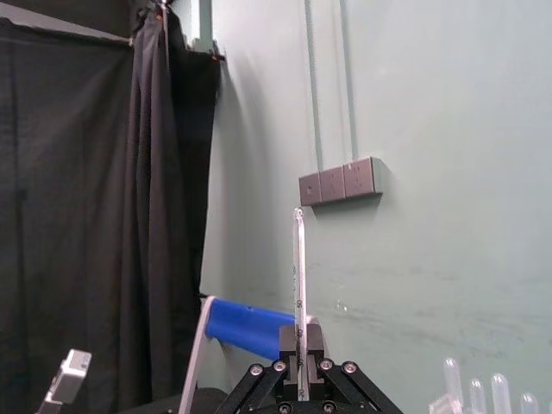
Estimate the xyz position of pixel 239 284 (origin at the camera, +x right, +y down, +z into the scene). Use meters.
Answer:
(-0.158, 0.282, 1.337)

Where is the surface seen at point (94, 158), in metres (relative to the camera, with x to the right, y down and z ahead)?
(-0.671, -0.197, 1.224)

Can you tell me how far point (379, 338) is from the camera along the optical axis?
82.3 cm

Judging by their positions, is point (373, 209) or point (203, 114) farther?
point (203, 114)

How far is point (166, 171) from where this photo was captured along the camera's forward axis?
42.49 inches

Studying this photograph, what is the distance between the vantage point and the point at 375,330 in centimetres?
83.1

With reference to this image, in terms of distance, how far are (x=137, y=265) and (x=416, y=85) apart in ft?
3.128

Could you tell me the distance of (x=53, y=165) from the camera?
116.6 cm

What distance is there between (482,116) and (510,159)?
0.336 ft

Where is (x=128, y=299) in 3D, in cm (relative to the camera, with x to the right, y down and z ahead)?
(-47.9, 27.6, 107.0)

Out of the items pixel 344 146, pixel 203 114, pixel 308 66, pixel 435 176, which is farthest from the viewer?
pixel 203 114

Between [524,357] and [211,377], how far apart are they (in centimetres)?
115.4

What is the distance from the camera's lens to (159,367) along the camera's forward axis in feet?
3.233

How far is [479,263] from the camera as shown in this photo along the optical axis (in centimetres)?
64.6

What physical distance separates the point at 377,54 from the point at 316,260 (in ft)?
1.882

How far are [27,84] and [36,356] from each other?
35.93 inches

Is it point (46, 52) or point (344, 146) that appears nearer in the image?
point (344, 146)

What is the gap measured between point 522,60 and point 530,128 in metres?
0.125

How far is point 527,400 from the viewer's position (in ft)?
1.064

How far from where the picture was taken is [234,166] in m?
1.382

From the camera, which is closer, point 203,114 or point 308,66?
point 308,66

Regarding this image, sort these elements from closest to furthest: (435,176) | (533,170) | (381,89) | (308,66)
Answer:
1. (533,170)
2. (435,176)
3. (381,89)
4. (308,66)

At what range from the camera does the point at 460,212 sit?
67.9 centimetres
